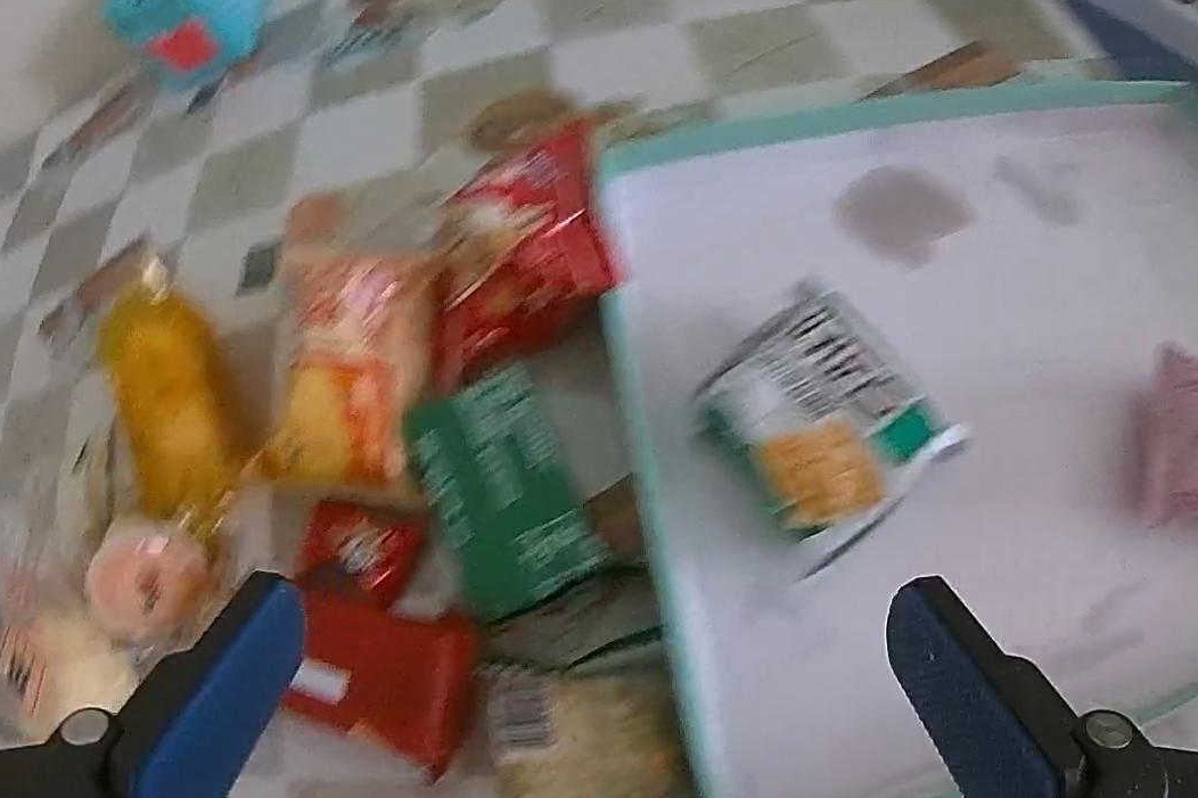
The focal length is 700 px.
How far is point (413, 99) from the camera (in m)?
0.315
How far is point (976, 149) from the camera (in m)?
0.249
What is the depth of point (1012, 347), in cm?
21.3
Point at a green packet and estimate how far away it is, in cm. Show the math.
Position in the image: (517, 528)
Endpoints: (439, 523), (565, 465)
Size in pixels = √((565 - 439)² + (523 - 465)²) = 139 px
Actual size ≈ 4.1 cm
Depth = focal length × actual size / size in pixels = 700 × 4.1 / 139 = 20.6 cm
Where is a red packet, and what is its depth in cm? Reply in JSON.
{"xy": [352, 549], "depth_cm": 21.0}
